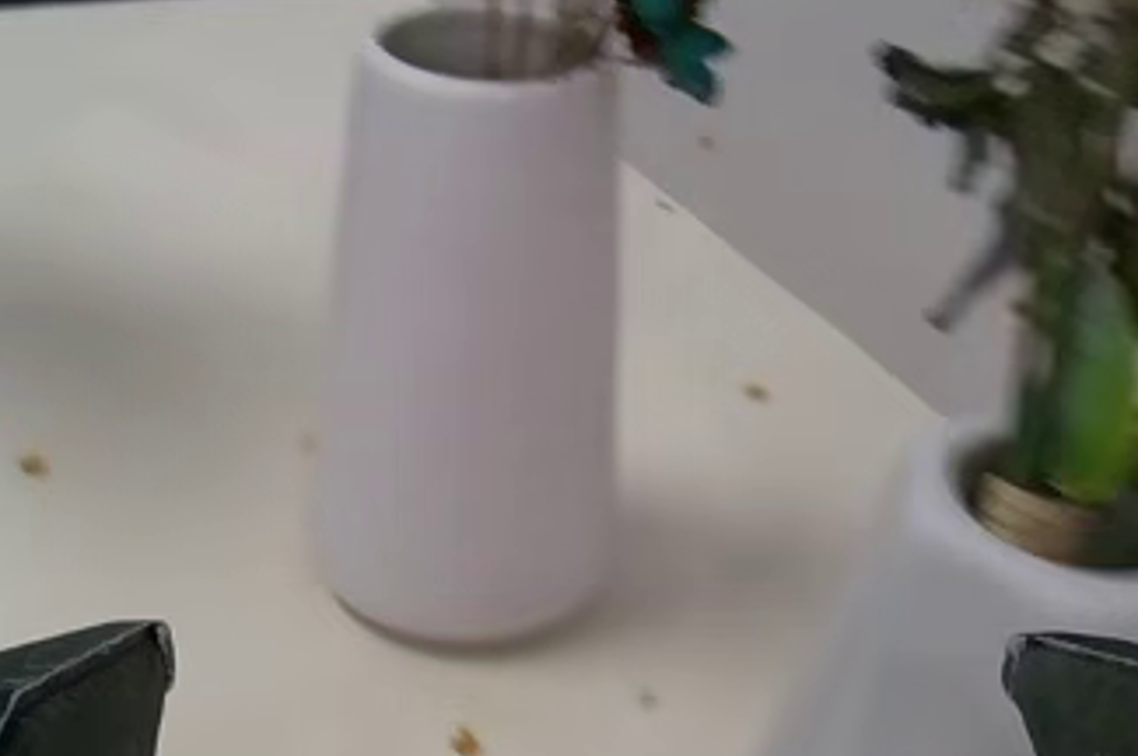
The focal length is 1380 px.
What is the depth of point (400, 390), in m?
0.30
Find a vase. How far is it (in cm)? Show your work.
Pixel: (467, 477)
Opposite edges: (463, 642), (473, 12)
Size in pixels = √((473 - 463)² + (642 - 12)²) = 630 px
True size ≈ 14.7 cm
Distance = focal length · true size / size in pixels = 1380 · 14.7 / 630 = 32.2 cm
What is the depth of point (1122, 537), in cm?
17.3
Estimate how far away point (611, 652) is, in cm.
35.8
